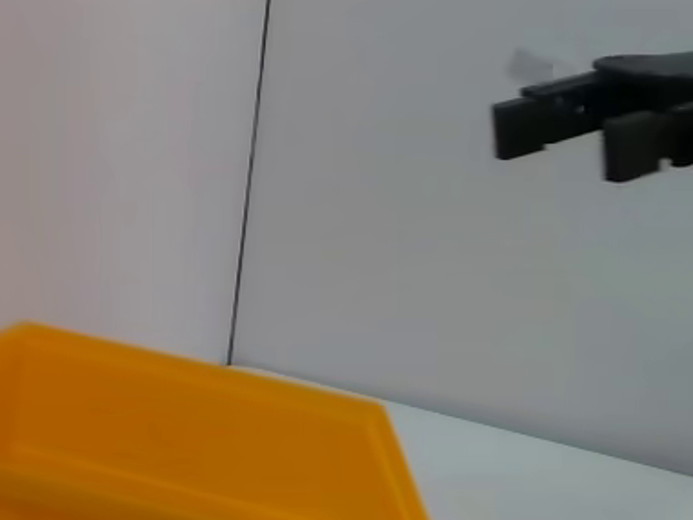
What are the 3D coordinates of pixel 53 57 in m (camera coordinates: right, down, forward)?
(-0.152, -0.106, 0.597)

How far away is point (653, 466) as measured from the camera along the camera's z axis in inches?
30.58

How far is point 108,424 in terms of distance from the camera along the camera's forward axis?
20.61 inches

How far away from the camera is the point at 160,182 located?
0.725 m

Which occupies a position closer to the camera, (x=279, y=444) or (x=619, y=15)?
(x=279, y=444)

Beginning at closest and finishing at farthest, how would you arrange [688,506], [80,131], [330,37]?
[80,131] < [688,506] < [330,37]

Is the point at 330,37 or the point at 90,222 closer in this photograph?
the point at 90,222

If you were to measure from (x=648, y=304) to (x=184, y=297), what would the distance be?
32.5 cm

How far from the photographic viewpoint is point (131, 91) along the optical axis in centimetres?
67.1

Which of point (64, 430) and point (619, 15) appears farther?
point (619, 15)

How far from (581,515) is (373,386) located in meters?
0.213

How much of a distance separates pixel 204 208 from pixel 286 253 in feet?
0.276

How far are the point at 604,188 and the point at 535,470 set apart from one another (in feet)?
0.651

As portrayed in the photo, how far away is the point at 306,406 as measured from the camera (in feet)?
1.618

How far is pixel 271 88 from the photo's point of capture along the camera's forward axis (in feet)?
2.703

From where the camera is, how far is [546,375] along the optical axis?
2.593 ft

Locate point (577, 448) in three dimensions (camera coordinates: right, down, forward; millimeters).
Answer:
(167, 137, 790)

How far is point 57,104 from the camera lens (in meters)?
0.607

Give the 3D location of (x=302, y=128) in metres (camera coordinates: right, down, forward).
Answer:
(-0.032, -0.097, 0.821)

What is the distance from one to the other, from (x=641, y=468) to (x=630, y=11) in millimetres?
312

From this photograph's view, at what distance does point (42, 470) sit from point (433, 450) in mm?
297

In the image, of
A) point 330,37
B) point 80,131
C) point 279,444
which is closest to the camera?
point 279,444

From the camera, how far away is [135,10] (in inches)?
25.89
